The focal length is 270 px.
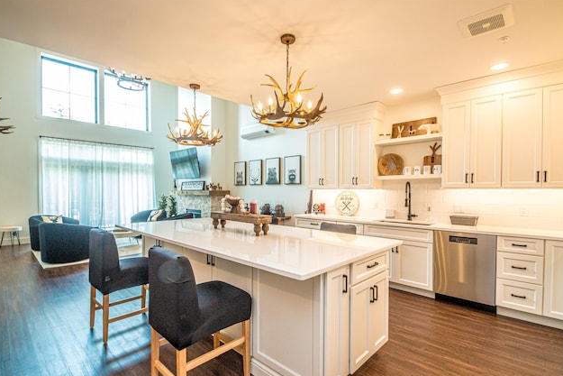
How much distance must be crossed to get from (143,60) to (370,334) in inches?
135

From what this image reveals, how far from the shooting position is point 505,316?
3.04 m

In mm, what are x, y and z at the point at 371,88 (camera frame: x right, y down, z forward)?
(1241, -1368, 3760)

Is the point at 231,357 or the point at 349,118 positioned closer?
the point at 231,357

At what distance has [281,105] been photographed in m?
2.43

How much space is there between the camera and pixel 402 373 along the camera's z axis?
2062 mm

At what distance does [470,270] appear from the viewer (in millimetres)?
3217

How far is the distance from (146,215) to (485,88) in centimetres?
745

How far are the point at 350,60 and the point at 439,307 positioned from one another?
3052 millimetres

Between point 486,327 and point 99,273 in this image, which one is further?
point 486,327

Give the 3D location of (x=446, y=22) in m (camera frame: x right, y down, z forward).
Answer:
(1.36, -1.36, 2.24)

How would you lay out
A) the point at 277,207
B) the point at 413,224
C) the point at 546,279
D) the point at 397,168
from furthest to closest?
the point at 277,207, the point at 397,168, the point at 413,224, the point at 546,279

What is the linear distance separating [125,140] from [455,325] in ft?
28.4

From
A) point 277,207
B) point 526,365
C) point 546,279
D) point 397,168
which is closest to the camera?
point 526,365

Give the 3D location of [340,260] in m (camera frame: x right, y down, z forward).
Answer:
(0.37, 0.45, 1.71)

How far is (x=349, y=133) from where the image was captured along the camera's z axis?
4625mm

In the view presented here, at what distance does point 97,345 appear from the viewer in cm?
243

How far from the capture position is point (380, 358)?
7.38 ft

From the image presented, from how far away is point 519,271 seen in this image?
2926 millimetres

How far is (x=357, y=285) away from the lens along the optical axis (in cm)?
192

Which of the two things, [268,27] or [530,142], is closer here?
[268,27]

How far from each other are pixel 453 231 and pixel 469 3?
2411 millimetres

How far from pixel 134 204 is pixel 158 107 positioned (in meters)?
3.10
